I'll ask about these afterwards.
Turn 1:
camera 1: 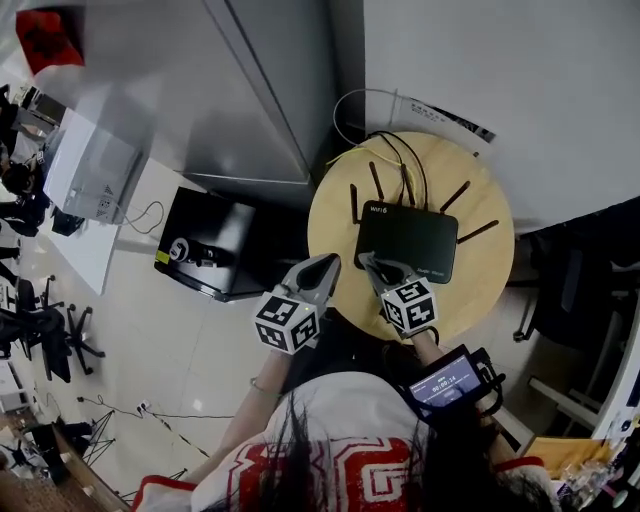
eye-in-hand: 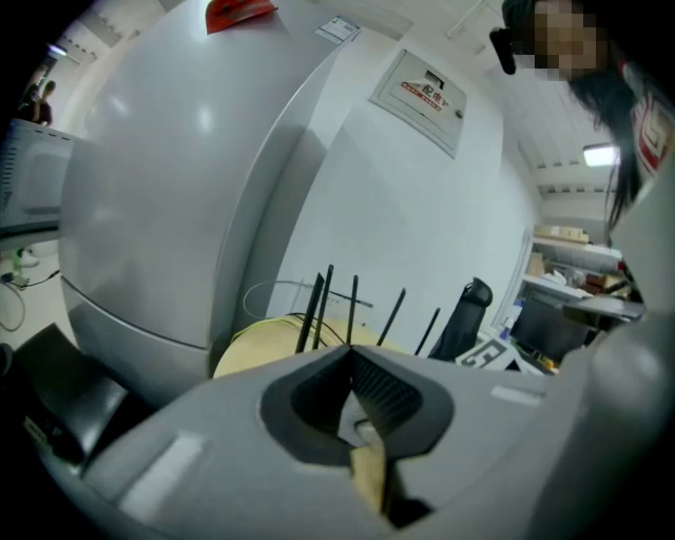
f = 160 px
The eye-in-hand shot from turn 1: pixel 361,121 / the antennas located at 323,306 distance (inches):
26.2
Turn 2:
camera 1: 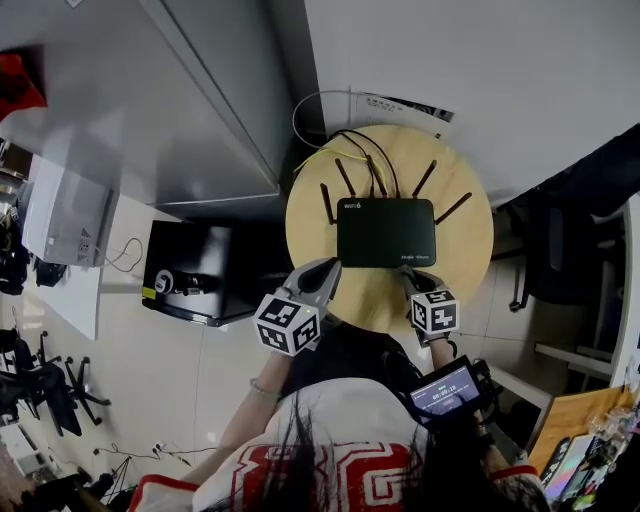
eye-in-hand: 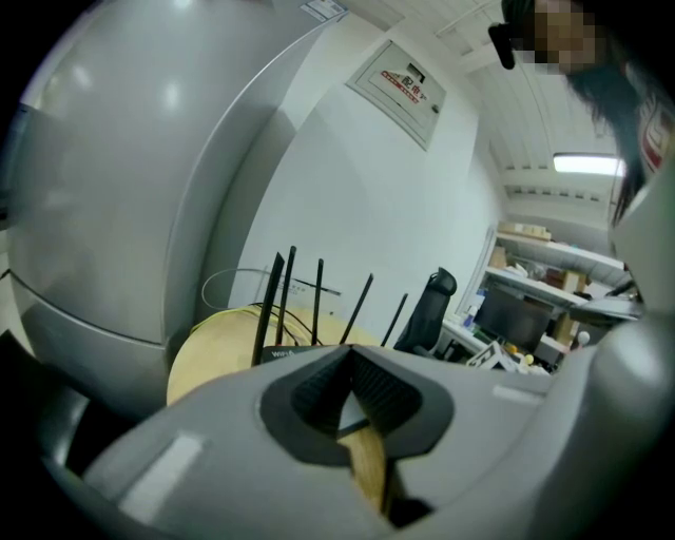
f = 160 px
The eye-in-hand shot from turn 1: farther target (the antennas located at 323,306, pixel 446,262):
pixel 446,262
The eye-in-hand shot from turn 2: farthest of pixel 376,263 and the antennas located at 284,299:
pixel 376,263
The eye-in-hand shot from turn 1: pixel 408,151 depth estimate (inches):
20.9
